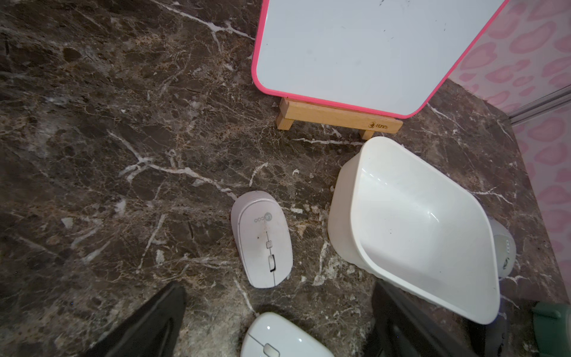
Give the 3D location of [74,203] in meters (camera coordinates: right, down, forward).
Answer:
(-0.188, 0.022, 0.183)

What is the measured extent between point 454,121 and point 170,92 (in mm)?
601

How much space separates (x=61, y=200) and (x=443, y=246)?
0.500 m

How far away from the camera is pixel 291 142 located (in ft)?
0.952

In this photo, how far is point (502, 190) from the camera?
464 millimetres

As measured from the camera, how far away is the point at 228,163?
0.247 metres

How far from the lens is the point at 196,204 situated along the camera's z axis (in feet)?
0.723

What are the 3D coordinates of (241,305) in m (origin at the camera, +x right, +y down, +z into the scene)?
(-0.040, 0.124, 0.208)

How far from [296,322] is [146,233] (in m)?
0.183

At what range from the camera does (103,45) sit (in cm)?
23.5

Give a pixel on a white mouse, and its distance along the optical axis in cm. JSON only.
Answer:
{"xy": [262, 238], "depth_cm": 20.6}

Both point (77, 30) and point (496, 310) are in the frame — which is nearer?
point (77, 30)

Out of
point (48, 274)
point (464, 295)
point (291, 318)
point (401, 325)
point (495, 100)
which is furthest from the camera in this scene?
point (495, 100)

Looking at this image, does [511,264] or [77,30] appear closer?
[77,30]

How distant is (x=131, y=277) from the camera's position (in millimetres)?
182

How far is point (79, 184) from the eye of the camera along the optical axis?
188 millimetres

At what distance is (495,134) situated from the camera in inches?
21.14

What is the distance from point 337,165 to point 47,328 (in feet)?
1.101
